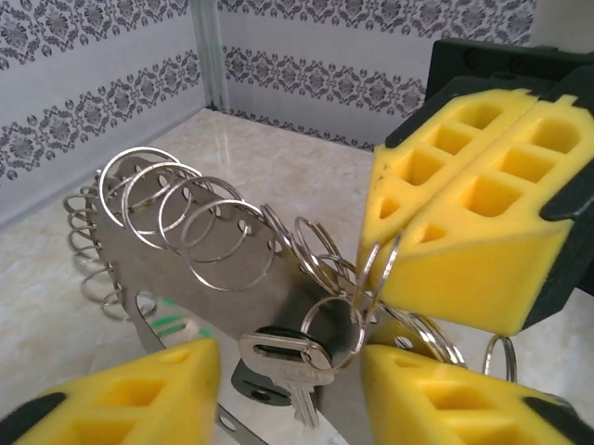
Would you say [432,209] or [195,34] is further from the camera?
[195,34]

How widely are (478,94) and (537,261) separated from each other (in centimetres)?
5.2

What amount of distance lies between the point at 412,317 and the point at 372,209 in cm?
2.8

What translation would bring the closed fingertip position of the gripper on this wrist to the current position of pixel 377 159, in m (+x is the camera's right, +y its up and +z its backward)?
(0.023, 0.052, -0.005)

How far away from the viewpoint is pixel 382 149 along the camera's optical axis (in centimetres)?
10.0

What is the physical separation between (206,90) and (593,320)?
758mm

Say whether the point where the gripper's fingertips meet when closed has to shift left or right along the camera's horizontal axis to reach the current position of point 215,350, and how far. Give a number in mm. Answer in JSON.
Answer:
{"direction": "left", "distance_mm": 21}

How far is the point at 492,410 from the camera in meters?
0.061

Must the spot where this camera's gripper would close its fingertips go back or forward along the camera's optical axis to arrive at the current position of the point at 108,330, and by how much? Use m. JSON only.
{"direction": "forward", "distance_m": 0.277}

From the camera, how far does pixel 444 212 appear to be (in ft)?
0.264

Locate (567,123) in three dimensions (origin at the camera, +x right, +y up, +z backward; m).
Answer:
(0.064, 0.024, -0.084)

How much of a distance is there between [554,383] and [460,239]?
353 millimetres

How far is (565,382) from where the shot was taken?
1.074ft

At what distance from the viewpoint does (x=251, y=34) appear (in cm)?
69.4

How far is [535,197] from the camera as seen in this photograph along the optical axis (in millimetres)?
75

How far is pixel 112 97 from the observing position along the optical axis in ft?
1.988

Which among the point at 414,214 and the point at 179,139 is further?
the point at 179,139

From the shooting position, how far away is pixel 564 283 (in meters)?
0.088

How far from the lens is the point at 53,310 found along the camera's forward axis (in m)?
0.388

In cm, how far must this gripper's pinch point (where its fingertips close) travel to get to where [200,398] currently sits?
2.5

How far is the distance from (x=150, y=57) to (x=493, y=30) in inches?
21.70

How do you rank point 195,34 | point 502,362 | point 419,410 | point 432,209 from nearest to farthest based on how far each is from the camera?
point 419,410 < point 432,209 < point 502,362 < point 195,34

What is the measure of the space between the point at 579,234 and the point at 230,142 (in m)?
0.622

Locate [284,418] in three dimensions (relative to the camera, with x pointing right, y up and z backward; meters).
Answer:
(-0.005, -0.163, -0.307)

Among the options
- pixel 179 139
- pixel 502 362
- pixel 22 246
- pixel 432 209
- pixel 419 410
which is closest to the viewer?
pixel 419 410

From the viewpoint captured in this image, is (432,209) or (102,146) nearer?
(432,209)

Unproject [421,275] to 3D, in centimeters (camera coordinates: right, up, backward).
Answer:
(2.9, -1.1, -7.9)
